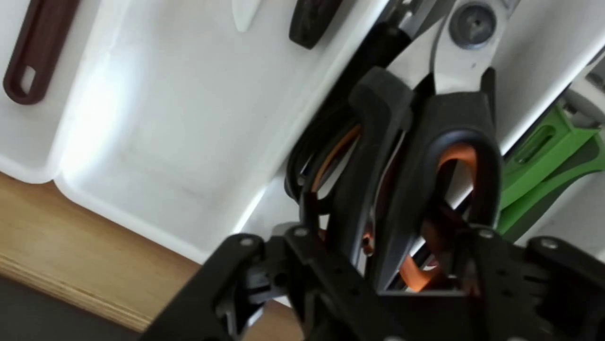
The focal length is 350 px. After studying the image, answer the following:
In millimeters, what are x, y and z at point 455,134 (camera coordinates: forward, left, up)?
(141, -61, 15)

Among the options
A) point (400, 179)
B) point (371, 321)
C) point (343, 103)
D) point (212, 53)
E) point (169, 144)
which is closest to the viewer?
point (371, 321)

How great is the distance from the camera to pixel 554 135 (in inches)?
7.74

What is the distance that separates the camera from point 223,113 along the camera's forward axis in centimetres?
20.6

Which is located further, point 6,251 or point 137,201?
point 137,201

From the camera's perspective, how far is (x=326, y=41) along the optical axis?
0.606 ft

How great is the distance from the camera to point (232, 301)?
0.095 metres

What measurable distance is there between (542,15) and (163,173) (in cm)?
23.1

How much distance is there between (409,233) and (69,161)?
171mm

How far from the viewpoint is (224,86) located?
0.653 feet

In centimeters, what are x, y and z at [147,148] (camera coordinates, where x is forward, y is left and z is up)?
(21.4, 9.7, 1.5)

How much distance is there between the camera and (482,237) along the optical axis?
4.64 inches

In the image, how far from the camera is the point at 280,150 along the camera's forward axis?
0.173 m

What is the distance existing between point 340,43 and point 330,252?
104mm

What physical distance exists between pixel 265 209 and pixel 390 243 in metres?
0.106

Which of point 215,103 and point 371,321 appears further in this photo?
point 215,103

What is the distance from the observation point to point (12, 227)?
0.175 m

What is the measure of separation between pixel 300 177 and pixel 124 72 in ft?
0.338

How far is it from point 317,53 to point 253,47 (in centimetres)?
3.5

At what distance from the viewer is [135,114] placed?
0.203 m

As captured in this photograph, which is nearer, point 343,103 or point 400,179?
point 400,179

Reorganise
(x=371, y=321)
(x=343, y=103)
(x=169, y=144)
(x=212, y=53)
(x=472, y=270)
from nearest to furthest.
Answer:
(x=371, y=321) < (x=472, y=270) < (x=343, y=103) < (x=212, y=53) < (x=169, y=144)

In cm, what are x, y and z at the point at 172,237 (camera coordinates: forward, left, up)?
(20.1, 7.7, -3.8)
